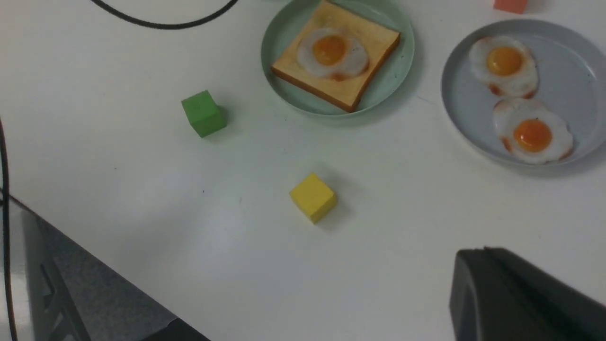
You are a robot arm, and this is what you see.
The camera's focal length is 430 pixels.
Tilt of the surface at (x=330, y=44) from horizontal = 2°
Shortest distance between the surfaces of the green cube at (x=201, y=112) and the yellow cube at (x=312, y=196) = 5 inches
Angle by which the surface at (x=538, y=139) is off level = 7°
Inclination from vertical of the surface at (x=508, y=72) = 79°
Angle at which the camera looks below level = 66°
